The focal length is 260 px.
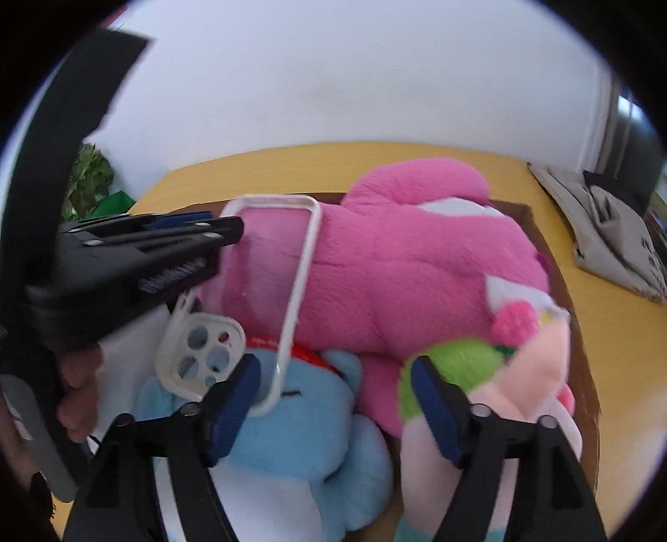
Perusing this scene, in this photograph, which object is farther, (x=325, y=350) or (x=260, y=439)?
(x=325, y=350)

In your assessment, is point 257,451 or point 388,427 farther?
point 388,427

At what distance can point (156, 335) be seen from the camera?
5.51 inches

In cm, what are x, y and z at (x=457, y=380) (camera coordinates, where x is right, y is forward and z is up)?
(5.5, 10.1, -4.2)

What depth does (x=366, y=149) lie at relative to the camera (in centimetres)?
54.2

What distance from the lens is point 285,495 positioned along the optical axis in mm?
94

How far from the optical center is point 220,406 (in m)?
0.076

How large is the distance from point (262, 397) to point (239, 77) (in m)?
0.734

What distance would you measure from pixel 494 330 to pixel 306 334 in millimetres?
110

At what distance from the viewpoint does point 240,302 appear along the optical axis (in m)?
0.155

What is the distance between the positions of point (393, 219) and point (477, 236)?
57mm

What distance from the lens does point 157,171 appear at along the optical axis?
2.406 ft

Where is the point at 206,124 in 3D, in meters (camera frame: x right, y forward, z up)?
(-0.387, 0.585, 0.495)

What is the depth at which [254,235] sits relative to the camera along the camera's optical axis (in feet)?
0.523

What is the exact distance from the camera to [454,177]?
19.1 cm

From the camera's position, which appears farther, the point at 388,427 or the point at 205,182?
the point at 205,182

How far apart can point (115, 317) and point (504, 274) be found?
17.5 cm

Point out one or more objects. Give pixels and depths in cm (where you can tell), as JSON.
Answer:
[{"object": "smaller plush", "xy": [292, 438], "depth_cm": 11.4}, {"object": "piglet plush", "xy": [538, 375]}]
